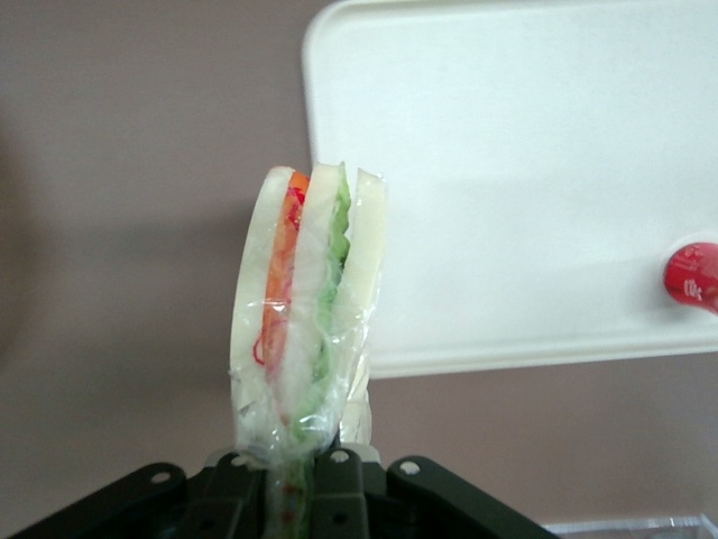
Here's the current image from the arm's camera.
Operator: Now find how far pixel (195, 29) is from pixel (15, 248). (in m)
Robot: 0.213 m
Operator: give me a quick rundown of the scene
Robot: A black gripper at the bottom of the frame has a plastic-wrapped sandwich between its jaws. Behind it, a white tray lies on a grey-brown surface, with a red object with white print at the right. The edge of something clear shows in the bottom right corner.
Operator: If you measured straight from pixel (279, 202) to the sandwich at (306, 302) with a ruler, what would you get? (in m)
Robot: 0.042 m
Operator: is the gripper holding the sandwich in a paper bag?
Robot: No, it's in clear plastic wrap.
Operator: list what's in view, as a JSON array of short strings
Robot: ["wrapped sandwich", "white tray", "red object with white print", "black gripper", "clear plastic edge", "grey-brown surface"]
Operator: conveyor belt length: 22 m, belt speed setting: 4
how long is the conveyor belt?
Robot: The conveyor belt is 22 m long.
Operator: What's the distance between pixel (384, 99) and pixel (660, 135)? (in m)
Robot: 0.202 m
